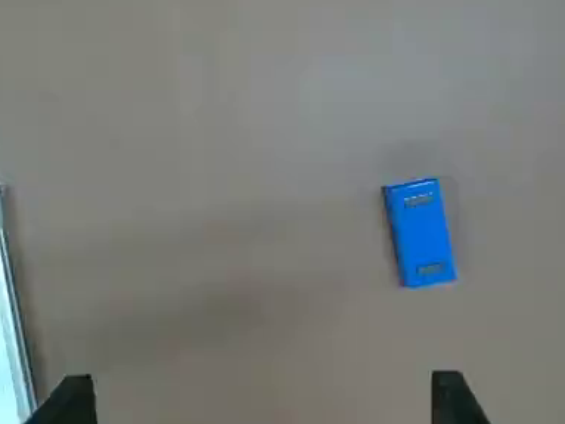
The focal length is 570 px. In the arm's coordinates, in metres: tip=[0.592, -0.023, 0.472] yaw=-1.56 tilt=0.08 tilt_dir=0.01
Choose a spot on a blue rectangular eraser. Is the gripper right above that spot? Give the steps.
Blue rectangular eraser: at (413, 203)
Going straight down, the gripper lands at: (293, 210)
Gap right in the picture ~ 0.123 m
Gap up in the picture ~ 0.009 m
Picture right, in the arm's axes = (cos(yaw), sin(yaw)) = (cos(-1.56), sin(-1.56)) = (0.011, -1.000)
Picture up, in the arm's axes = (-sin(yaw), cos(yaw)) = (1.000, 0.011)
Move = gap right * picture right + gap up * picture up = 0.123 * (0.011, -1.000) + 0.009 * (1.000, 0.011) = (0.010, -0.123) m
Target = tip + move = (0.592, -0.023) + (0.010, -0.123) = (0.602, -0.146) m
Length of the move = sqrt(0.010**2 + (-0.123)**2) = 0.123 m
Lined up (within 0.02 m)? 0.123 >= 0.02, so no
